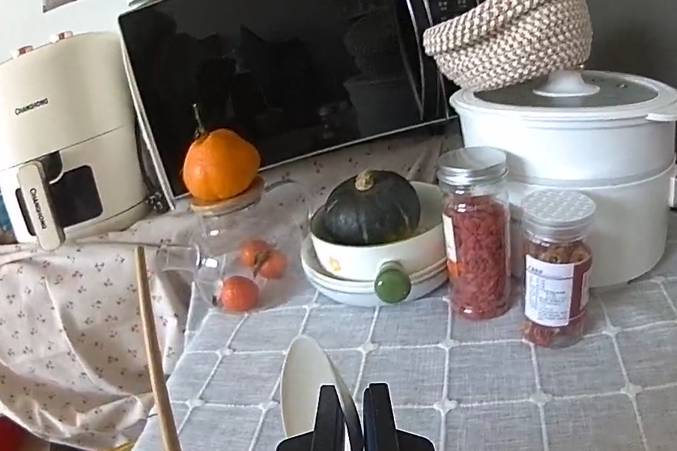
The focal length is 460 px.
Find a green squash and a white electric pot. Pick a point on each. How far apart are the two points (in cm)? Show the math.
Green squash: pixel (374, 205), depth: about 43.7 cm
White electric pot: pixel (599, 134), depth: about 31.0 cm
Offset in the image plane: about 17.6 cm
Depth offset = 43.7 - 31.0 = 12.7 cm
Total distance = sqrt(offset in the image plane^2 + depth offset^2) = sqrt(17.6^2 + 12.7^2) = 21.7 cm
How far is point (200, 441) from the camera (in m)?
0.344
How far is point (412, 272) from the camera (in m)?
0.421
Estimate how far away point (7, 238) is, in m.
0.576
